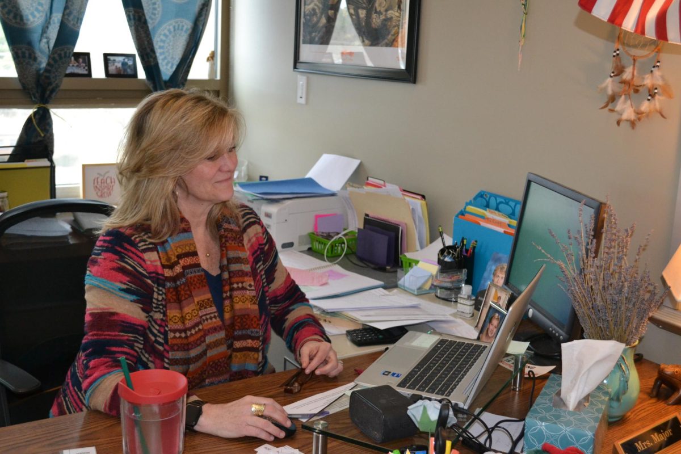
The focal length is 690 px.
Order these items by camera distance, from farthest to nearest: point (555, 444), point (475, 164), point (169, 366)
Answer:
point (475, 164), point (169, 366), point (555, 444)

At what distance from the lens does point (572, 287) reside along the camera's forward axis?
1.43m

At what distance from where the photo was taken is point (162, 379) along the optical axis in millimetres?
1169

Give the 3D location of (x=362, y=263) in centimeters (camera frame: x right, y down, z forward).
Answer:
(8, 13, 249)

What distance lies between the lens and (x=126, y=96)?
3537 millimetres

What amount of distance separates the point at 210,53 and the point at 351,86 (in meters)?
1.22

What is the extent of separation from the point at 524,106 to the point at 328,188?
93cm

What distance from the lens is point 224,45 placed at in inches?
148

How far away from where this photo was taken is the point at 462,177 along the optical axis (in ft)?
7.85

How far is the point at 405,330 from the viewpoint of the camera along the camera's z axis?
6.14 ft

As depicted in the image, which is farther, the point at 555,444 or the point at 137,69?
the point at 137,69

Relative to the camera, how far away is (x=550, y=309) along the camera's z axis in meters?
1.65

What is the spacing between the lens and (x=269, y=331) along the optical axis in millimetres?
1818

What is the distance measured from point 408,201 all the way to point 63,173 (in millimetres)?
1922

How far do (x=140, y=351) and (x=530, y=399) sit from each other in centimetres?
87

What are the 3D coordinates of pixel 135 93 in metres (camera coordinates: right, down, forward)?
(-1.06, -0.69, 3.56)

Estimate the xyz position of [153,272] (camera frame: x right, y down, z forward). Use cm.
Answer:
(-43, 10, 158)

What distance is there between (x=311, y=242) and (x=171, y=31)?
1.53 m

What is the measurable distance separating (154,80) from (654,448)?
2.96 metres

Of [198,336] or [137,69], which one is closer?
[198,336]

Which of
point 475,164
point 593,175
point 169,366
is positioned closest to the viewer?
point 169,366

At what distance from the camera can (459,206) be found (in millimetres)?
2422

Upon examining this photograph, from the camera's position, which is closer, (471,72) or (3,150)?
(471,72)
